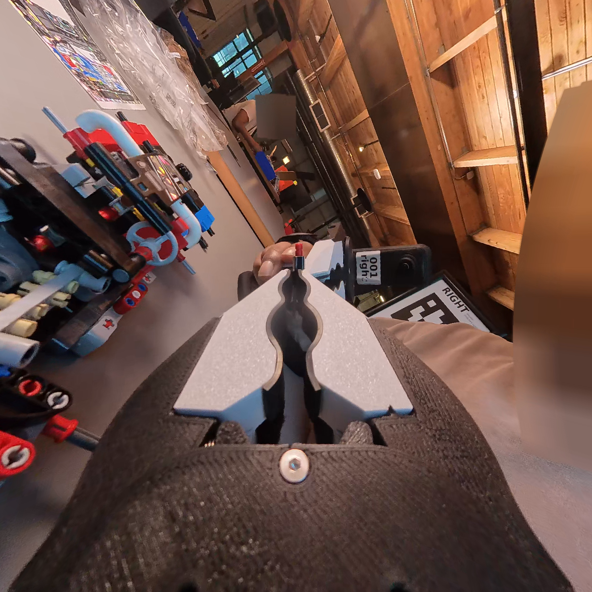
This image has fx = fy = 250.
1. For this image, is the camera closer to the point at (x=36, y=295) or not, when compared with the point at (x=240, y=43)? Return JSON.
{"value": true}
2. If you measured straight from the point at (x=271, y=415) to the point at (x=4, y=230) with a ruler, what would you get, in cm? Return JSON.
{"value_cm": 10.7}
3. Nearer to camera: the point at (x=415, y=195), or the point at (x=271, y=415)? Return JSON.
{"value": "point at (x=271, y=415)"}
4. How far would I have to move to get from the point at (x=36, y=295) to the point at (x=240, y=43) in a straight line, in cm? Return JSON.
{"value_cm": 650.6}
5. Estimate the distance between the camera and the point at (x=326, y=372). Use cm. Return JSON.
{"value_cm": 7.5}
